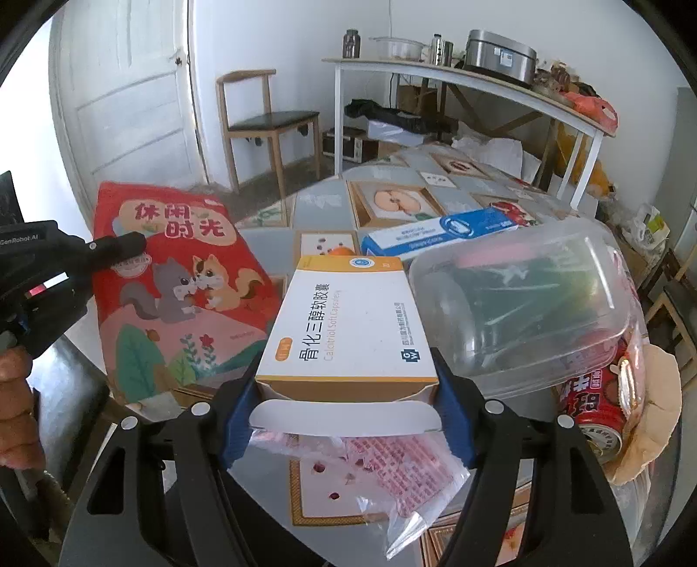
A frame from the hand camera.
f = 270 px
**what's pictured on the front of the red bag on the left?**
two cartoon squirrels and some plants

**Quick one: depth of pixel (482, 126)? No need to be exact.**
1436 mm.

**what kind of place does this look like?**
it's a cluttered room with white walls, a patterned table up front and another table at the back.

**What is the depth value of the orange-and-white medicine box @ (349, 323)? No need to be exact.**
116 mm.

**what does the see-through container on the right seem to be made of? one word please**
plastic

